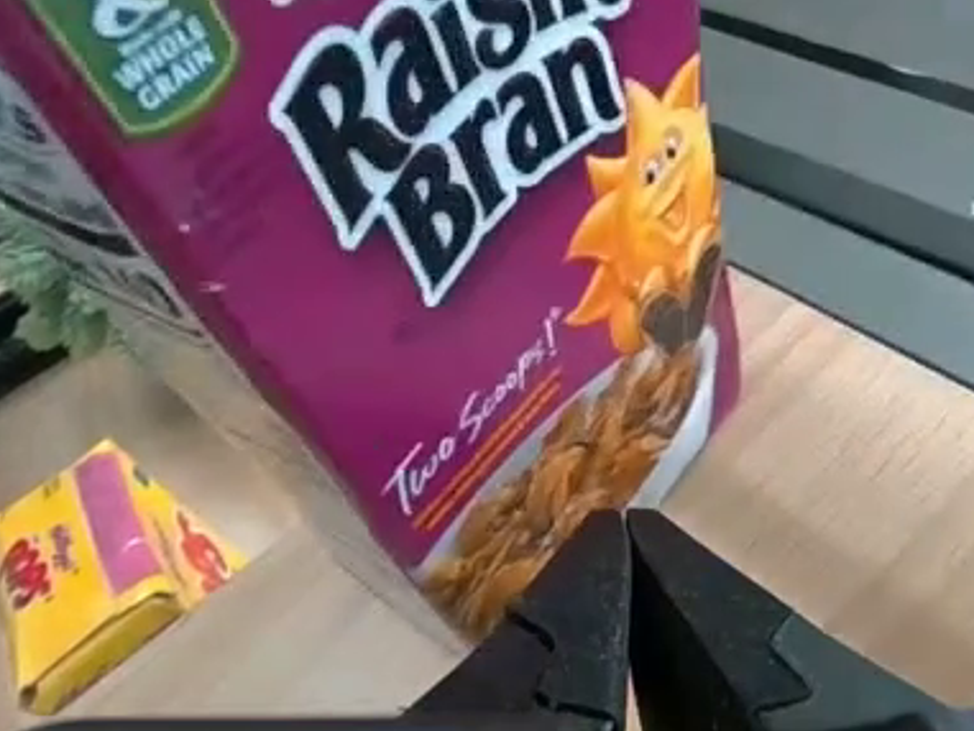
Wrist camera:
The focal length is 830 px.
Current distance from fingertips to the magenta cereal box at (412, 223)? -> approx 5.0 centimetres
